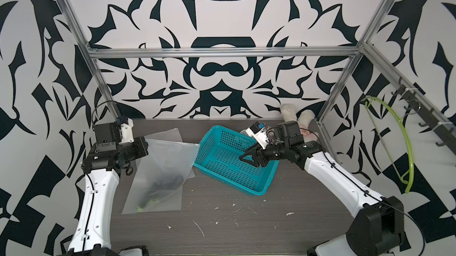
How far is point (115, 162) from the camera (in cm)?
52.7
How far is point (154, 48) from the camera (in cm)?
93.7
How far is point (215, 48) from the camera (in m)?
0.935
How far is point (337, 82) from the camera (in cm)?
107.5
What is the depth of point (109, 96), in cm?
110.5
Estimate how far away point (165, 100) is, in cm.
116.8
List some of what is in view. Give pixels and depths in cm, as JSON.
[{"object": "green tube hoop", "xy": [372, 98], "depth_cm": 84.7}]
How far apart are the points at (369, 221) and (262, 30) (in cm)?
78.4
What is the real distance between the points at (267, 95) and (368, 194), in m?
0.789
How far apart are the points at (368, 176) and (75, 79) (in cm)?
129.8
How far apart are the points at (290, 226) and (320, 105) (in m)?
0.704
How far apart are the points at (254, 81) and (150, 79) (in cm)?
52.4
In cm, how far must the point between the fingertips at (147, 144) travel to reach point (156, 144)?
3.2
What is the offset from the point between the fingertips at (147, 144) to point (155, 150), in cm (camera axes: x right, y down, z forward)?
1.7, 2.3, 3.8
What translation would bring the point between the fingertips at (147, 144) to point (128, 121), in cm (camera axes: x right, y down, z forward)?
-4.1, -7.8, -7.9
